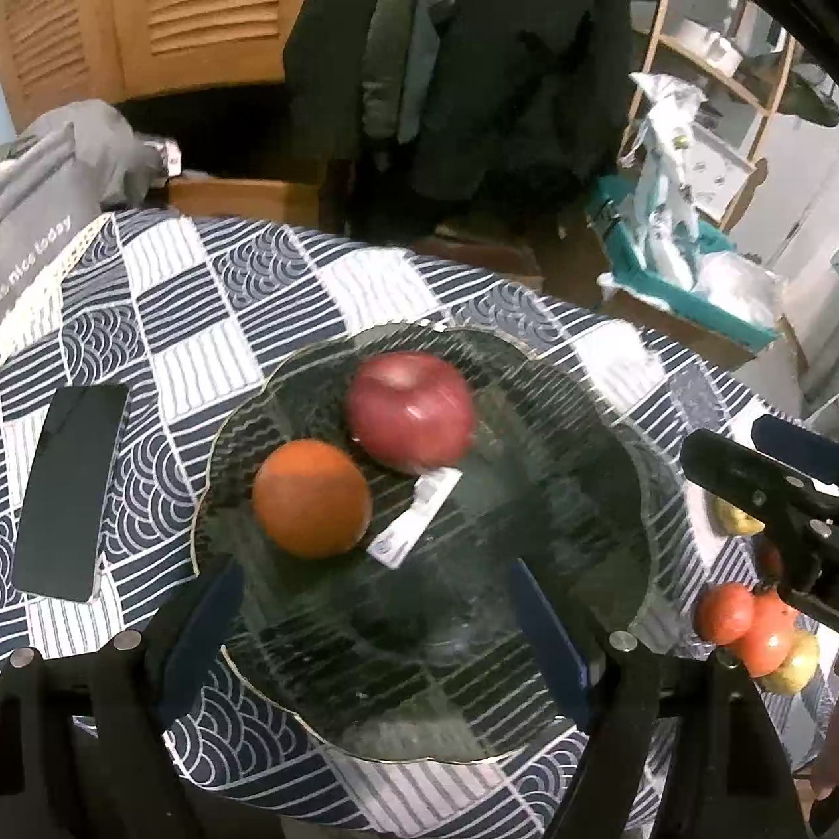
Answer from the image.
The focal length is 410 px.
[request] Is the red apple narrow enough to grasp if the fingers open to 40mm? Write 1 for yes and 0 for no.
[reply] 0
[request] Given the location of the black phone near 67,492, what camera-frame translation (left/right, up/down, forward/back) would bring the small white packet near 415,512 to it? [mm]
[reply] 231mm to the left, 9mm up and 27mm back
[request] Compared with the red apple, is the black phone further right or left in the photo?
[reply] left
